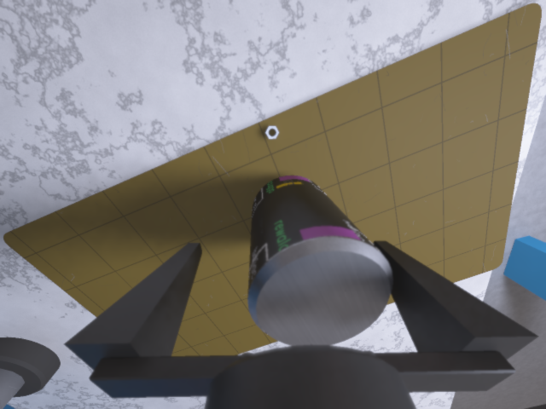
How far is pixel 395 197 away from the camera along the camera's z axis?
0.648 ft

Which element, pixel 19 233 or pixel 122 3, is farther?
pixel 19 233

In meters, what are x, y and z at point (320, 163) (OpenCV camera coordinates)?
(0.044, -0.038, 0.177)

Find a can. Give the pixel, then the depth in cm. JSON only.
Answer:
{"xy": [311, 267], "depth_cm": 8.3}

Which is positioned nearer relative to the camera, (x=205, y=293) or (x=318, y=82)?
(x=318, y=82)

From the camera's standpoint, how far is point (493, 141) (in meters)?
0.182

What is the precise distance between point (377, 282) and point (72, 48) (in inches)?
9.51

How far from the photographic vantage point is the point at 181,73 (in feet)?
0.470

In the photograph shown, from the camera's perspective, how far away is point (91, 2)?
4.90 inches

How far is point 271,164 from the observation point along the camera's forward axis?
0.174 m

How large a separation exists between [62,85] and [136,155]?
6.3cm

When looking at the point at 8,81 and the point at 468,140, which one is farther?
the point at 468,140

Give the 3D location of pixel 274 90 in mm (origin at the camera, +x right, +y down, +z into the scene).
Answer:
(1, -91, 153)

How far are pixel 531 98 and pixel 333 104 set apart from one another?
0.182 metres

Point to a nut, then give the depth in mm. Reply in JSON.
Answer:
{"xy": [273, 136], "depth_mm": 159}

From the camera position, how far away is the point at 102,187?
17.2cm

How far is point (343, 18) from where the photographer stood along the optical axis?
138mm

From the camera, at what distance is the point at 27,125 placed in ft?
0.488

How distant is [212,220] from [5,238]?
19.5 centimetres
